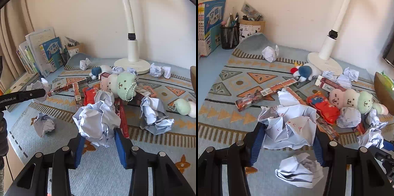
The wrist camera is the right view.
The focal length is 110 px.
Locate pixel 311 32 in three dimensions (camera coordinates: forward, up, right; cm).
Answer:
(39.3, 27.7, 7.4)

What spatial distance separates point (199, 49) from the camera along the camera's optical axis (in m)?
0.23

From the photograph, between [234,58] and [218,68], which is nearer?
[218,68]

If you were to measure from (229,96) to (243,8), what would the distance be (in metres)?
0.33

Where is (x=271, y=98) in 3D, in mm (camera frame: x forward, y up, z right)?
(234, -1, -55)

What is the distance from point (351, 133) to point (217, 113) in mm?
306

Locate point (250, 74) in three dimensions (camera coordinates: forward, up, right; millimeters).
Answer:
(265, 63, -121)

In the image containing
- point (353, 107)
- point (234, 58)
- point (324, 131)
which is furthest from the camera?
point (234, 58)

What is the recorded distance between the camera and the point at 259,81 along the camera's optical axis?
0.850ft

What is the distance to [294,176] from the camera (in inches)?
4.35

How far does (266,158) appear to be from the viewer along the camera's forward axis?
0.494 ft

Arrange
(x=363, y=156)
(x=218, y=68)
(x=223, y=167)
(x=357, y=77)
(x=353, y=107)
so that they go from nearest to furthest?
1. (x=363, y=156)
2. (x=223, y=167)
3. (x=353, y=107)
4. (x=218, y=68)
5. (x=357, y=77)

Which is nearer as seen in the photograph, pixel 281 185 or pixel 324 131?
pixel 281 185

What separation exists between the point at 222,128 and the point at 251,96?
3.41 inches

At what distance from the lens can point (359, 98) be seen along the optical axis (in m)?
0.22

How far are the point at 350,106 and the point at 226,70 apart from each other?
337mm

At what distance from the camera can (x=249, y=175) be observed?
0.12m

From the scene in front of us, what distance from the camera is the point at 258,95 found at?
0.676 ft

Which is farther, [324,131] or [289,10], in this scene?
[289,10]

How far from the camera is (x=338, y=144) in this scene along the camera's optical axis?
7.7 cm

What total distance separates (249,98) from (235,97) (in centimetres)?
4.4

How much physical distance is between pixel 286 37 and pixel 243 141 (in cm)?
43.9

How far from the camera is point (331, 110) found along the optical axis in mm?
228
